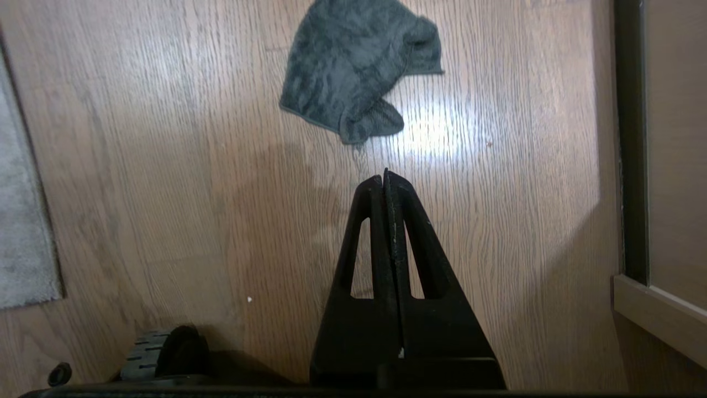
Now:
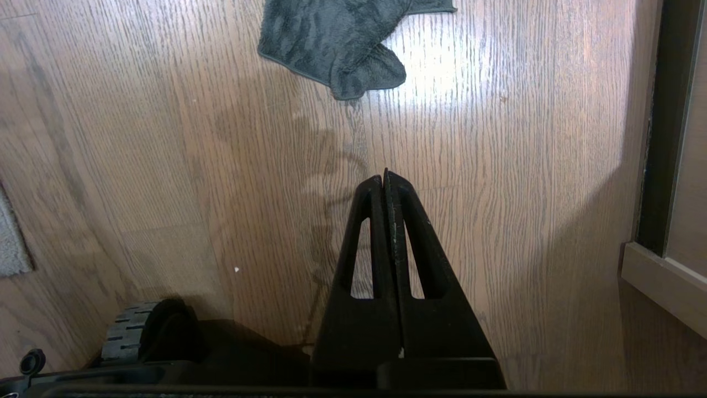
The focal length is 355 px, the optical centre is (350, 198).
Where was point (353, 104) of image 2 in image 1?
[359, 148]
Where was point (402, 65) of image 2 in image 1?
[400, 116]
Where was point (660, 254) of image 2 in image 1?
[645, 283]
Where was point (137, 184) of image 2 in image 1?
[167, 218]
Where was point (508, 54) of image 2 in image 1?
[490, 107]
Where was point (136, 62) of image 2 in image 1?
[177, 114]
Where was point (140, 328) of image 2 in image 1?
[158, 349]
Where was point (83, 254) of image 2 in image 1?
[110, 282]
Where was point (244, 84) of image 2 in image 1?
[266, 131]
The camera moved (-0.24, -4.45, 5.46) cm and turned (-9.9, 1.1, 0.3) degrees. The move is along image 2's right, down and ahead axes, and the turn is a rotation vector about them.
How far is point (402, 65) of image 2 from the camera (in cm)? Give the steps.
Match in image 1: (400, 116)
Lens distortion: small
With the camera's turn undone = (400, 116) rotated by (9.9, -1.1, -0.3) degrees = (395, 48)
Shift in y = 48 − 65 = -17 px
Pixels from centre = 48 − 198 = -150 px
Depth = (focal length × move down − pixels from centre × move ahead) ÷ shift = (355 × (-4.45) − (-150) × 5.46) ÷ (-17) = (-1579.75 − (-819)) ÷ (-17) = -760.75 ÷ (-17) = 44.8 cm
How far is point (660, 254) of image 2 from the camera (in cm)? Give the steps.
Match in image 1: (645, 283)
Lens distortion: too large to triangulate
Depth ≈ 46.6 cm
